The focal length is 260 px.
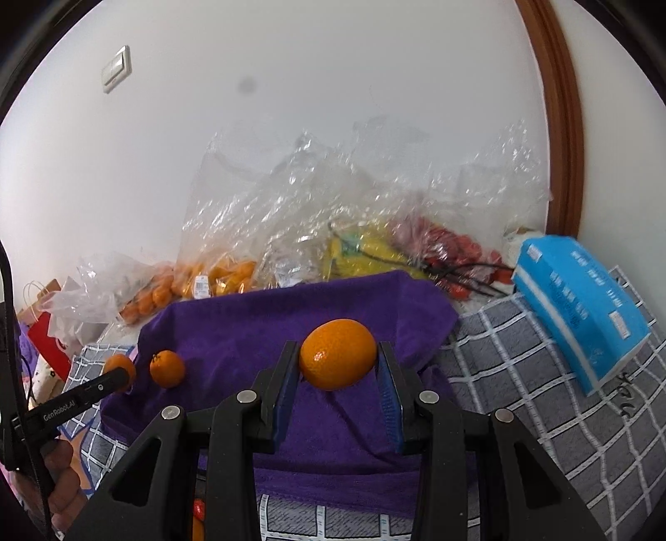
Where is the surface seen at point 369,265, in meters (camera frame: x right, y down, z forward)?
(0.036, -0.021, 0.298)

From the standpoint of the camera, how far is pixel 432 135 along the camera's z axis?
1.065ft

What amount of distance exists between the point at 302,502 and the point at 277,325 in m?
0.196

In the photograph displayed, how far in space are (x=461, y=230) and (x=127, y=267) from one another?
20.48 inches

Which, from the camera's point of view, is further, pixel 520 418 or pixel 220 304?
pixel 220 304

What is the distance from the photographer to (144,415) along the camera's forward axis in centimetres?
19.8

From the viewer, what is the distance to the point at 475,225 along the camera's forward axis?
0.986ft

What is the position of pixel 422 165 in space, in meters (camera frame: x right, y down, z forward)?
(0.126, -0.176, 0.339)

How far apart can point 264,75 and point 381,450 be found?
0.467 meters

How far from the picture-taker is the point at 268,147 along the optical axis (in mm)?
342

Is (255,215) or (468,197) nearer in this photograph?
(468,197)

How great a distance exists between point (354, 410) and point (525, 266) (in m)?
0.212

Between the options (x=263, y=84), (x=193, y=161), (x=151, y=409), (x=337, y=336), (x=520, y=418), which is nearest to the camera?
(x=337, y=336)

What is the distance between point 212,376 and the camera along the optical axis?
0.238 m

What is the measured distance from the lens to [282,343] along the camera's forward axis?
0.264 metres

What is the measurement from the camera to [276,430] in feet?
0.219

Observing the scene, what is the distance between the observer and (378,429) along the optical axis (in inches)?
6.52
